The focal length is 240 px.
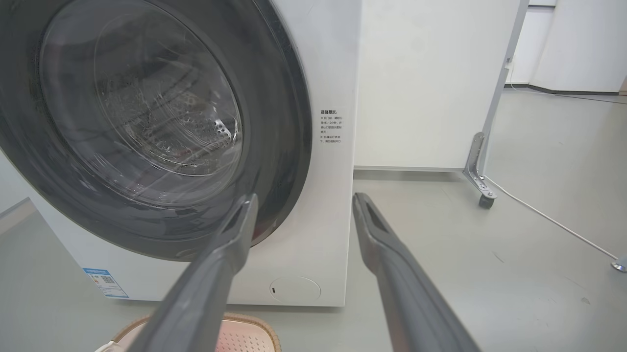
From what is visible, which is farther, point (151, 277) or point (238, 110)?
point (151, 277)

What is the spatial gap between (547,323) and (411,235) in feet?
1.246

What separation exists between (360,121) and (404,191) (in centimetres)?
36.0

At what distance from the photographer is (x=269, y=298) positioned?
54.1 cm

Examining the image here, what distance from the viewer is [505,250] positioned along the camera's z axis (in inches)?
28.42

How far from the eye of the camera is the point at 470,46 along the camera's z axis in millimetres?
799

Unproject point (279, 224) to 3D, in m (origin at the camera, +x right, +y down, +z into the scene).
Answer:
(-0.054, 0.050, 0.395)

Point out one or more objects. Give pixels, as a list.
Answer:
- white cable [553, 221]

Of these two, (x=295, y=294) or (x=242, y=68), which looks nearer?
(x=242, y=68)

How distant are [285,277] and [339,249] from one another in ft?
0.438

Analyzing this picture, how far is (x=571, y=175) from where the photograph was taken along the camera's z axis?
3.535 ft

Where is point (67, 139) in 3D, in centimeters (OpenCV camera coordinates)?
(-39.6, -8.8, 37.8)

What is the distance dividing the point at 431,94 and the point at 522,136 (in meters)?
1.103

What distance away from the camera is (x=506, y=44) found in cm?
79.0

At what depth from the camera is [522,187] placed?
100.9 centimetres

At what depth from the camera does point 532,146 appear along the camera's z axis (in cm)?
137.0

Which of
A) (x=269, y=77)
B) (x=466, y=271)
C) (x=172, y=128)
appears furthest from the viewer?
(x=466, y=271)

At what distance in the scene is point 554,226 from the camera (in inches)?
31.42
